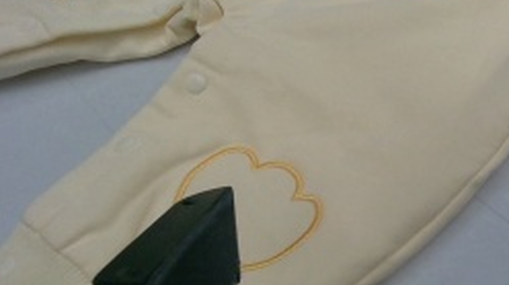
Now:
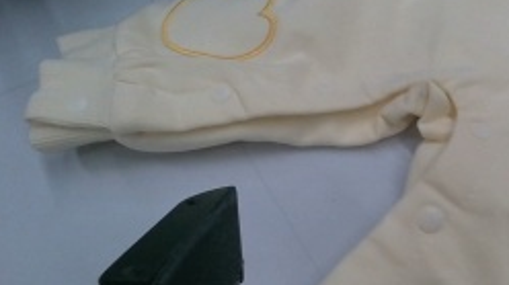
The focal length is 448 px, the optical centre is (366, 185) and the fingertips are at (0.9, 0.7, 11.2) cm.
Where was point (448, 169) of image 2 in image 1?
[207, 46]
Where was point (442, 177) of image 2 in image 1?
[202, 52]
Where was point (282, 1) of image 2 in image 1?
out of view
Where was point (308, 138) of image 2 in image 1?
[113, 53]
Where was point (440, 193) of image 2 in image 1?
[201, 64]
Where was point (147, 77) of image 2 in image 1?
out of view
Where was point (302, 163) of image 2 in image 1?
[113, 74]
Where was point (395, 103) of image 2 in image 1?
[177, 15]
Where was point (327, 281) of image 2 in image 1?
[115, 136]
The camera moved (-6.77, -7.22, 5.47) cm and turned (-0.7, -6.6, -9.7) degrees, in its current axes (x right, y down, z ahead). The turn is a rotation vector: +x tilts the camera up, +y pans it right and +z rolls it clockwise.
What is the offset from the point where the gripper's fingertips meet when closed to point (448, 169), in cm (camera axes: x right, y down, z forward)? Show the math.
In image 1: (207, 46)
Lens distortion: small
With the camera's turn undone = (207, 46) rotated by (0.7, 6.6, 9.7) degrees = (287, 24)
Parallax in x = 287 - 448 = -161 px
Pixels from centre = 287 - 366 = -79 px
Depth = (focal length * move right - pixels from centre * move ahead) / parallax = (448 * (-6.77) - (-79) * 5.47) / (-161) = (-3032.96 - (-432.13)) / (-161) = -2600.83 / (-161) = 16.2 cm
Right of the camera = (x - centre x) * depth / focal length = (448 - 366) * 16.2 / 448 = 3.0 cm
Down from the camera = (y - centre y) * depth / focal length = (169 - 185) * 16.2 / 448 = -0.6 cm
Offset = (right, down, depth) - fingertips = (3.0, -0.6, 16.2) - (0.9, 0.7, 11.2) = (2.1, -1.3, 5.0) cm
Between the fingers? no
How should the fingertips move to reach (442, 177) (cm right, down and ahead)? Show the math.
In image 1: (202, 52)
Lens distortion: small
With the camera's turn undone = (202, 52) rotated by (0.7, 6.6, 9.7) degrees = (282, 30)
Parallax in x = 282 - 442 = -160 px
Pixels from centre = 282 - 366 = -84 px
Depth = (focal length * move right - pixels from centre * move ahead) / parallax = (448 * (-6.77) - (-84) * 5.47) / (-160) = (-3032.96 - (-459.48)) / (-160) = -2573.48 / (-160) = 16.1 cm
Right of the camera = (x - centre x) * depth / focal length = (442 - 366) * 16.1 / 448 = 2.7 cm
Down from the camera = (y - centre y) * depth / focal length = (177 - 185) * 16.1 / 448 = -0.3 cm
Offset = (right, down, depth) - fingertips = (2.7, -0.3, 16.1) - (0.9, 0.7, 11.2) = (1.8, -1.0, 4.9) cm
Between the fingers? no
